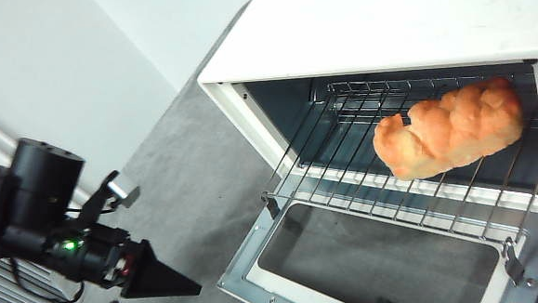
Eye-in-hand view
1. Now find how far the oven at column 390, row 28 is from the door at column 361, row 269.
23.8 cm or so.
